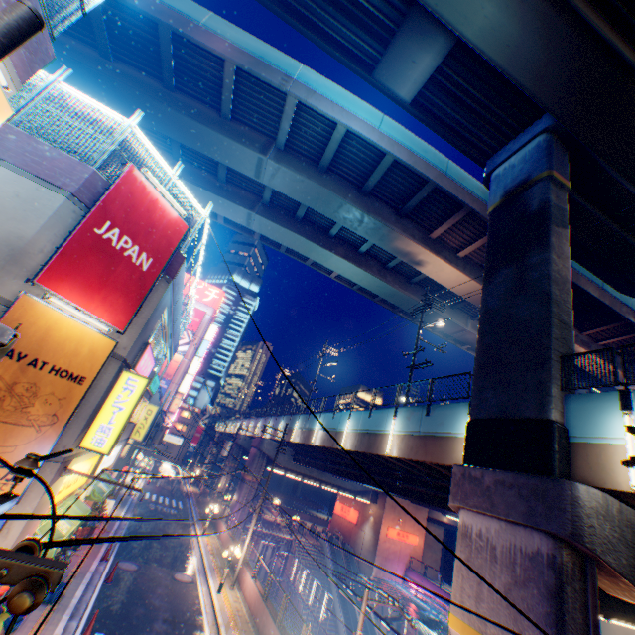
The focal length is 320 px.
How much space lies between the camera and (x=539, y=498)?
28.0 feet

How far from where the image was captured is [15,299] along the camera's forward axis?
7445 millimetres

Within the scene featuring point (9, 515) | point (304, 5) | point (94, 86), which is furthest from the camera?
point (94, 86)

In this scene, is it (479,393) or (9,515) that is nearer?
(9,515)

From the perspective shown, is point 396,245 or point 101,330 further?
point 396,245

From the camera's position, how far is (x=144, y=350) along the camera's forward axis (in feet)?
38.8

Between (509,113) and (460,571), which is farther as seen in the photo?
(509,113)

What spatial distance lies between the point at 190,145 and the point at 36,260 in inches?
625

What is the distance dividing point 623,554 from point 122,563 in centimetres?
2281

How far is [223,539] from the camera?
1057 inches

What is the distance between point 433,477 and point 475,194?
17.4m

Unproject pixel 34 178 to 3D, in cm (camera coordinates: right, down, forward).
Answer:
(-714, -352, 801)

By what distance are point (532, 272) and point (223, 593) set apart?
22895mm

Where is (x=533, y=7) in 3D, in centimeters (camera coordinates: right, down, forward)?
(782, -1123, 1150)

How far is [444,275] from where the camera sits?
2384 cm

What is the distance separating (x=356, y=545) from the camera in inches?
1583

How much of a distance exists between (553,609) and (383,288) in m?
22.4

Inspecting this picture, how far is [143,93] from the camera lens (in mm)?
18266

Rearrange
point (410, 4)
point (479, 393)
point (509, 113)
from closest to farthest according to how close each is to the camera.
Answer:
point (479, 393) → point (410, 4) → point (509, 113)

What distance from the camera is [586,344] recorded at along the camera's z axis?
27156mm

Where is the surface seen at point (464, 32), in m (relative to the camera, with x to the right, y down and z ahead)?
(5.86, -11.35, 12.63)

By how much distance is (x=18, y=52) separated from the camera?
528 centimetres

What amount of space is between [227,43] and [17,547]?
2197 centimetres
